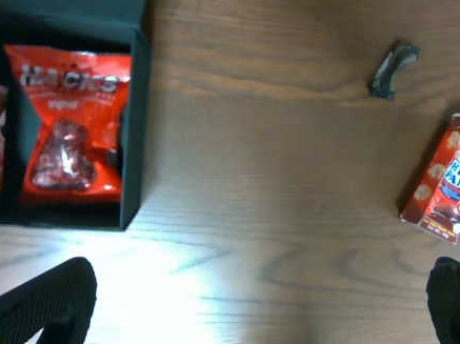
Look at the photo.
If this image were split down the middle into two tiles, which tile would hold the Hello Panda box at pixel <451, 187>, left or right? Right
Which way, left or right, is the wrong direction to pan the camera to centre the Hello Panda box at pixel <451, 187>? Left
